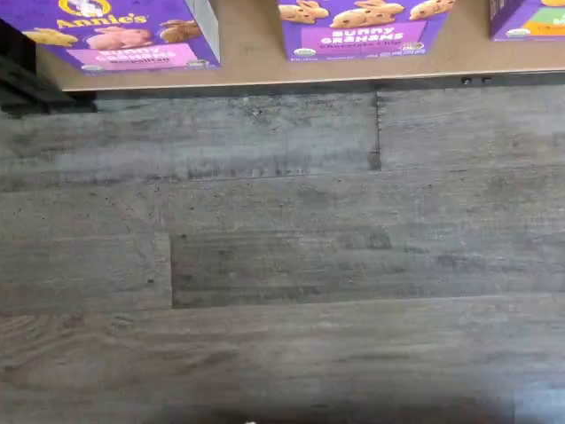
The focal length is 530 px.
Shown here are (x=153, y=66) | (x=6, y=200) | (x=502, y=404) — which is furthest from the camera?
(x=6, y=200)

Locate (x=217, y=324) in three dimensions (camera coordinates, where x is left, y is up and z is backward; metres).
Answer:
(0.072, -0.125, -0.595)

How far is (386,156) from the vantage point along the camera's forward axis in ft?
1.957

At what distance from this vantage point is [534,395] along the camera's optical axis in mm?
565

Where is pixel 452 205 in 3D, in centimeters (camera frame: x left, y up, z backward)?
(-18.7, 0.7, -58.7)

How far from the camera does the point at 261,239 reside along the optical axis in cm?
59.8

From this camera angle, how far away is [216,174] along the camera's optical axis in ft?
1.995

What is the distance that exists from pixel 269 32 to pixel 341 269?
26.0 cm

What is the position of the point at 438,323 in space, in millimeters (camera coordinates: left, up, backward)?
(-169, -121, -577)

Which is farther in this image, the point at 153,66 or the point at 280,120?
the point at 280,120

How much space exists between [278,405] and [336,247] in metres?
0.184

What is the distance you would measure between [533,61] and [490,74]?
0.041m

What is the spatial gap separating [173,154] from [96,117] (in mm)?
100

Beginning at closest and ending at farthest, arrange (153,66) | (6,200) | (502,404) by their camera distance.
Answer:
(153,66), (502,404), (6,200)

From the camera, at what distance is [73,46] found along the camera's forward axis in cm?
45.8

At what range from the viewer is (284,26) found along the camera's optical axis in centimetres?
45.2

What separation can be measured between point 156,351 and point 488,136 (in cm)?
43.8

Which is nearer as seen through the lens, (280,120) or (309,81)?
(309,81)

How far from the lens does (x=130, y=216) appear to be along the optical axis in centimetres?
61.1

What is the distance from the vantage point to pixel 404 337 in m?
0.579

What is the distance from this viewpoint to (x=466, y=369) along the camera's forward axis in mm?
572

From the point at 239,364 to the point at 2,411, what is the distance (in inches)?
10.86

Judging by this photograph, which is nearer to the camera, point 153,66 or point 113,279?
point 153,66
